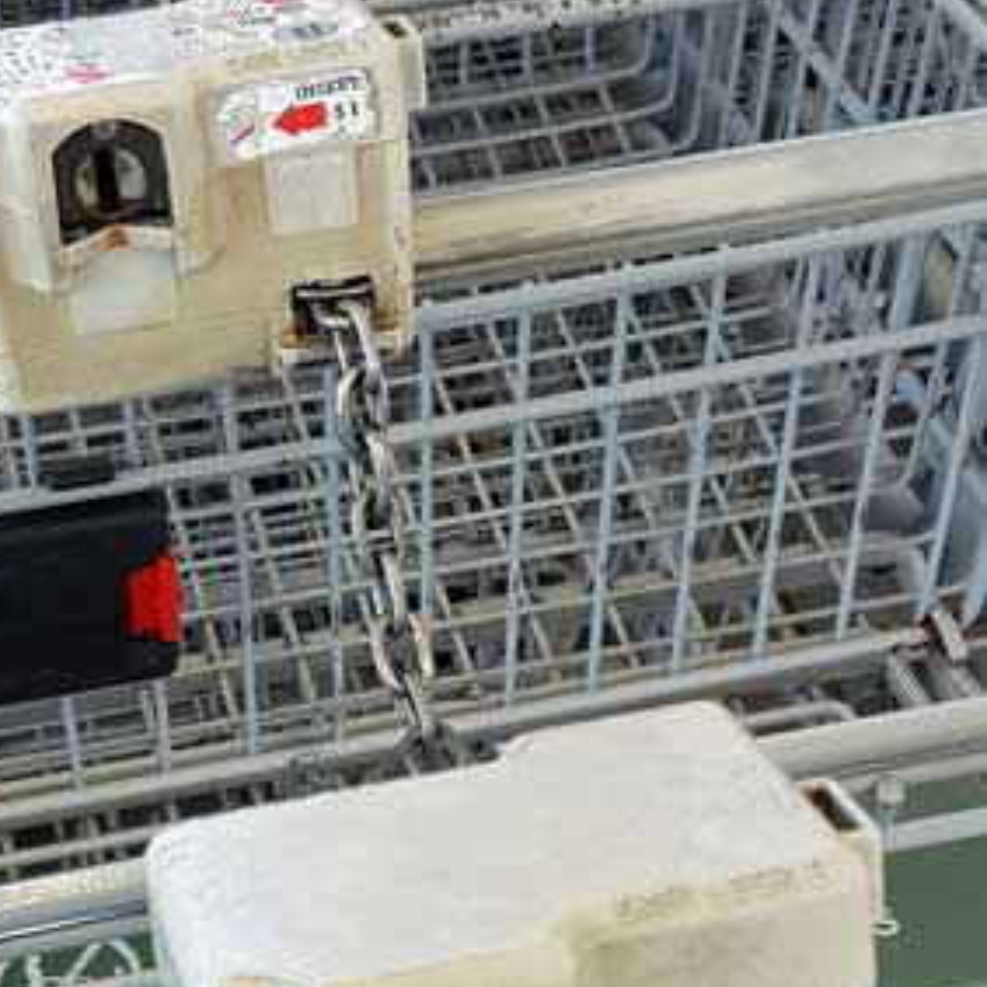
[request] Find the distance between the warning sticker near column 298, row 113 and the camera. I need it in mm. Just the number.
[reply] 785
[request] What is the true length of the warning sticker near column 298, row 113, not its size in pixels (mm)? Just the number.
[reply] 39
